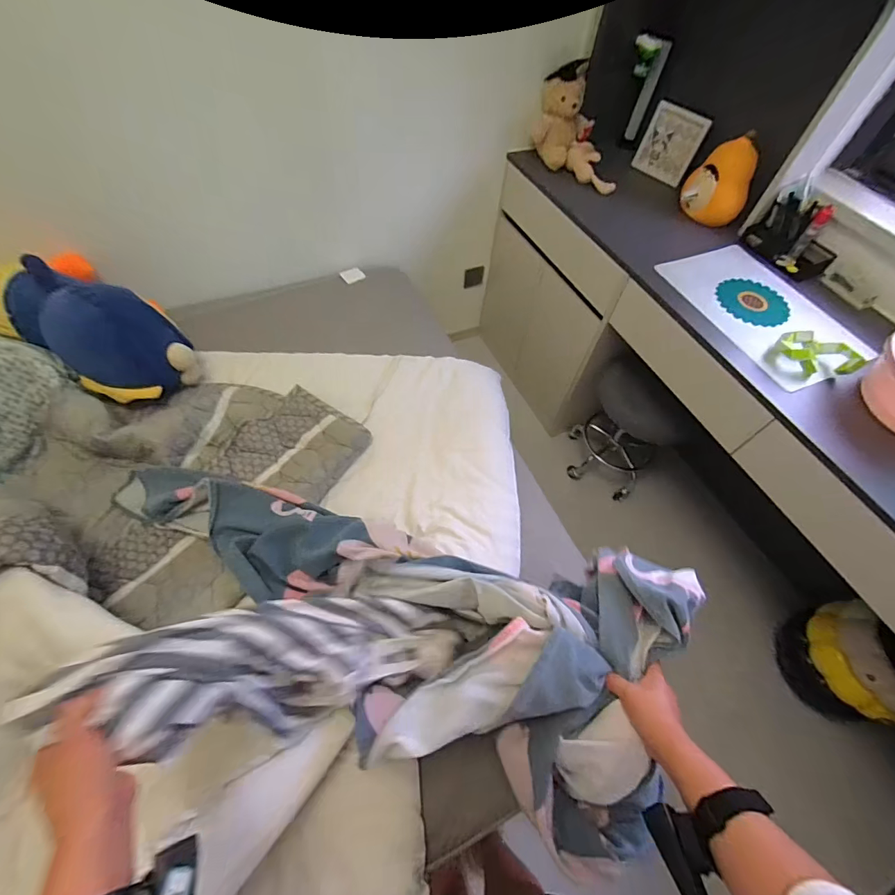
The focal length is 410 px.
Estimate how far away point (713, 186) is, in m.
1.047
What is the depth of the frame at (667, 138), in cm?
125.0
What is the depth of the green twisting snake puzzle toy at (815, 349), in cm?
87.5
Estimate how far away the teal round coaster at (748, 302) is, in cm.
100.4
